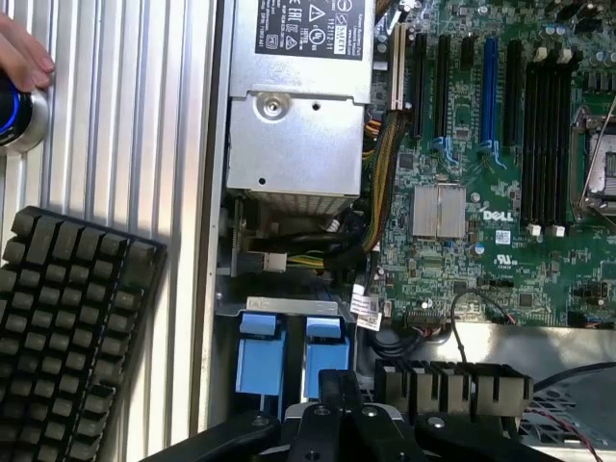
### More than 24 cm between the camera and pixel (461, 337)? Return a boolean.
True

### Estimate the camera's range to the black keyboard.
Approximately 30.5 cm

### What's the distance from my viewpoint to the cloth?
No cloth visible

